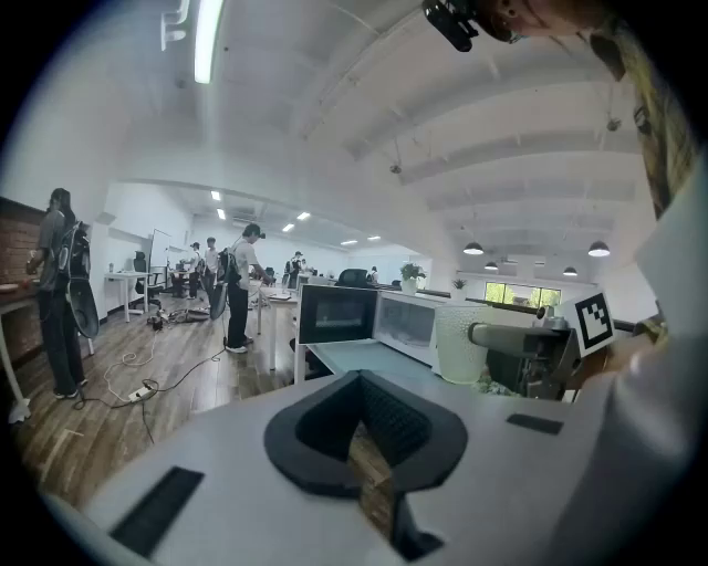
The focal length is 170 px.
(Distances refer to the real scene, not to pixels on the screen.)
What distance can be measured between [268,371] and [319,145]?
3.719 m

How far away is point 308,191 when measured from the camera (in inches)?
107.72

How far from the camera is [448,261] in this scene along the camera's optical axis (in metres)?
5.266

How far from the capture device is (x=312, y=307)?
0.638 m

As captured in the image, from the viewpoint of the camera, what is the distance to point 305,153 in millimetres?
2496

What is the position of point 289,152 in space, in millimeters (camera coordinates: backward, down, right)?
(-2324, -2337, -1168)

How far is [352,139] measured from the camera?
250.4 cm

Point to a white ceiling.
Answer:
(365, 101)

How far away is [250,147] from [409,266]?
313.2cm

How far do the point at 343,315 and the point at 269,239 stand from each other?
201.39 inches

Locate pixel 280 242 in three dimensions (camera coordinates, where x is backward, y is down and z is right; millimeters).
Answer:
(-4880, -1377, -2385)

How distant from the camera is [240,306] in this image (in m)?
1.769

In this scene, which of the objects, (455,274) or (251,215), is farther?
(455,274)

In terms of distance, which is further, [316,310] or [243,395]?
[243,395]

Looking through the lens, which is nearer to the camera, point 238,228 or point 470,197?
point 470,197

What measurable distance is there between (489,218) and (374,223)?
3210mm

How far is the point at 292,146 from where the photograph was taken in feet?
7.628

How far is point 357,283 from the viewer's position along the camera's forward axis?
160.2 cm
